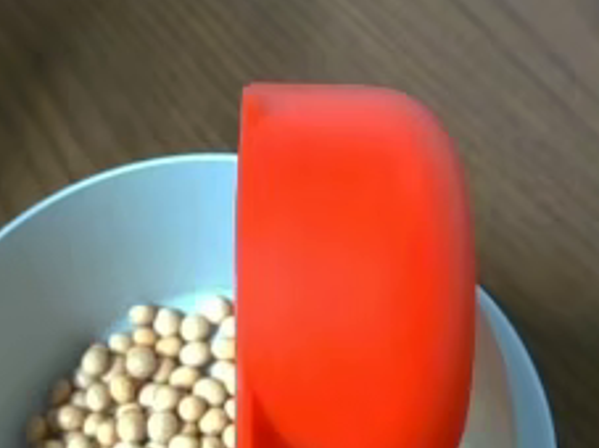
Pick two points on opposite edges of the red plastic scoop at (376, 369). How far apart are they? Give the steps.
Physical size ≈ 2.7 cm
Edge pixels: (239, 368), (471, 371)
Apparent size = sqrt((471 - 239)^2 + (371 - 368)^2) = 232 px
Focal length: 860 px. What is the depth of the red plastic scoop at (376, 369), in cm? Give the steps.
Distance = focal length * physical size / apparent size = 860 * 2.7 / 232 = 10.0 cm
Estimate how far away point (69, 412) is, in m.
0.200
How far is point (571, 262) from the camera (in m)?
0.261
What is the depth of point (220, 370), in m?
0.201
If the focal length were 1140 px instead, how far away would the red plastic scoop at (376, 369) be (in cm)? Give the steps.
Distance = focal length * physical size / apparent size = 1140 * 2.7 / 232 = 13.3 cm
